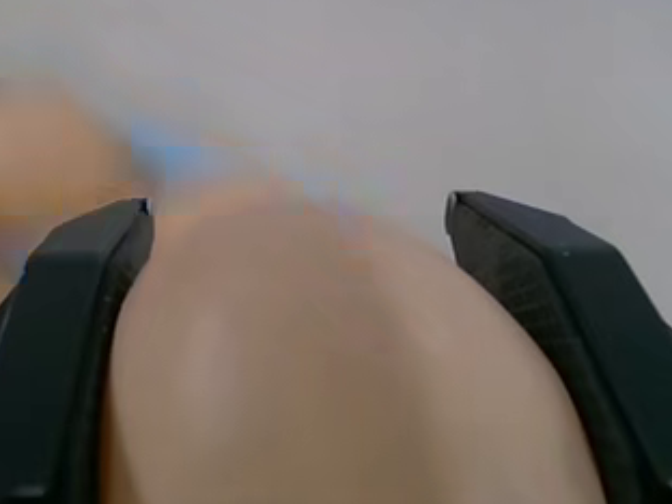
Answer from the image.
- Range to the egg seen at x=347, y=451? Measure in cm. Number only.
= 6.2
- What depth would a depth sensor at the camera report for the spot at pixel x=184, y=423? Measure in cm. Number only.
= 6.2
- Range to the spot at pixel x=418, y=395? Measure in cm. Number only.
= 6.5
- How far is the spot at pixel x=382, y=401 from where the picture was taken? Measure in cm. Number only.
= 6.4
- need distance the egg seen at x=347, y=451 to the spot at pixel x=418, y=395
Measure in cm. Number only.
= 0.7
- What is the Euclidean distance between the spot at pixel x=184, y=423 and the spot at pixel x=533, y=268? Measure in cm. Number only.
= 3.5
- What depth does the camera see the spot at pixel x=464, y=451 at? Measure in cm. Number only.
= 6.3
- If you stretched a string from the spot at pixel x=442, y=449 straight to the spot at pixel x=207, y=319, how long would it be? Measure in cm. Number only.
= 2.0
